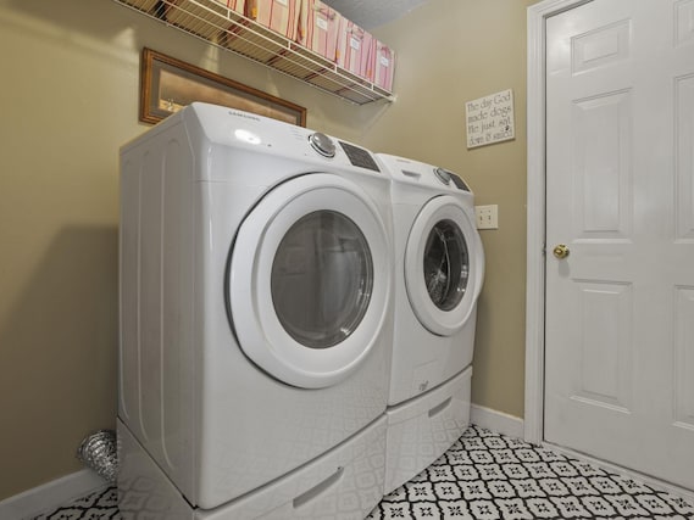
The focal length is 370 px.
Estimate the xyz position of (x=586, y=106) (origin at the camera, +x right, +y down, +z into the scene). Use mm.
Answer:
(990, -635, 1494)

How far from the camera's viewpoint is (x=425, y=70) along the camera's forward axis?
6.71 feet

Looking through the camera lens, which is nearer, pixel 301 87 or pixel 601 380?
pixel 601 380

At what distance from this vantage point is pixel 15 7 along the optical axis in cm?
118

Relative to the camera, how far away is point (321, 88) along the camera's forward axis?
211cm

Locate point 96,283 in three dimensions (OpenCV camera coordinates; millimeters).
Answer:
(-878, 82, 1357)

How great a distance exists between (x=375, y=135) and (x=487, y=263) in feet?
3.52

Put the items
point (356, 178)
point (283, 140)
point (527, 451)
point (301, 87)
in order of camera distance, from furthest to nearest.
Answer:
point (301, 87) > point (527, 451) > point (356, 178) > point (283, 140)

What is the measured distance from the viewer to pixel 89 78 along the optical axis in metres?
1.32

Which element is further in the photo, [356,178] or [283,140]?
[356,178]

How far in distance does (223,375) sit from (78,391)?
863mm

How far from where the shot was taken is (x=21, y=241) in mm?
1211

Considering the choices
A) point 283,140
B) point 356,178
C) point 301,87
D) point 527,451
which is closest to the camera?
point 283,140

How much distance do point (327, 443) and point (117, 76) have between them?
4.73 feet

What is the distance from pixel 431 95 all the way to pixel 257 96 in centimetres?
92

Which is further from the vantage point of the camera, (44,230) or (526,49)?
(526,49)

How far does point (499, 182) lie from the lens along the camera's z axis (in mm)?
1758

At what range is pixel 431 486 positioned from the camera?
135cm

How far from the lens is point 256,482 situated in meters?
0.88

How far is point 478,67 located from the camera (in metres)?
1.83

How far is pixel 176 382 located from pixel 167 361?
0.07 m

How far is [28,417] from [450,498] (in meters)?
1.41

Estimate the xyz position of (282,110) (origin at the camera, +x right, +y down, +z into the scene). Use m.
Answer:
(-0.32, -0.76, 1.90)
